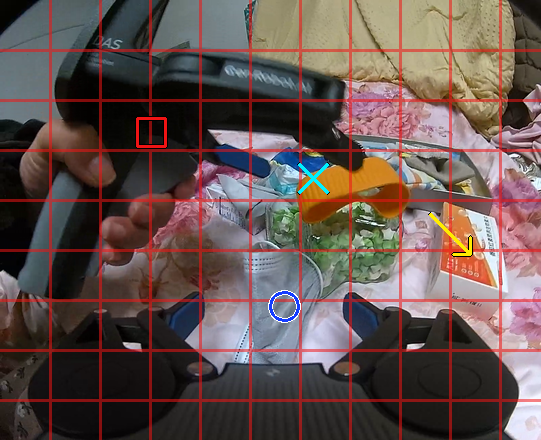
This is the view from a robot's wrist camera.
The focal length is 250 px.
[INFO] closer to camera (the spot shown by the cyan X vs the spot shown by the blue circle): spot shown by the blue circle
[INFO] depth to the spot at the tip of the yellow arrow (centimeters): 18
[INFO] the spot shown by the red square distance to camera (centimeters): 11
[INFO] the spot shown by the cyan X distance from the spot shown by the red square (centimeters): 14
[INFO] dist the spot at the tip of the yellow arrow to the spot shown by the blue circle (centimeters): 18
